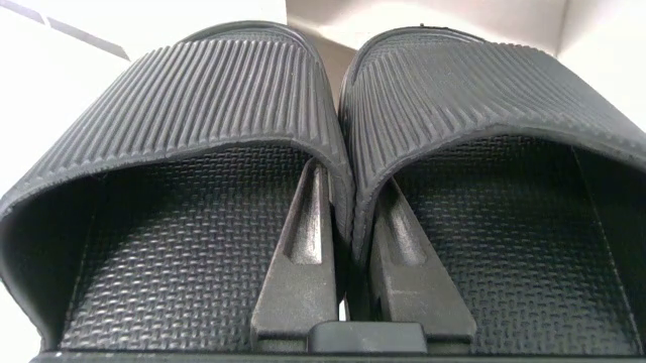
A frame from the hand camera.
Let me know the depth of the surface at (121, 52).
0.734 m

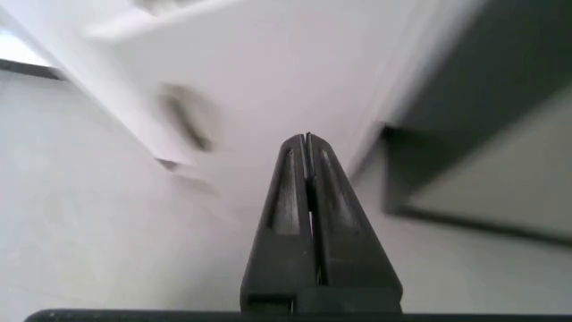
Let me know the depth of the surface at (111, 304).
0.825 m

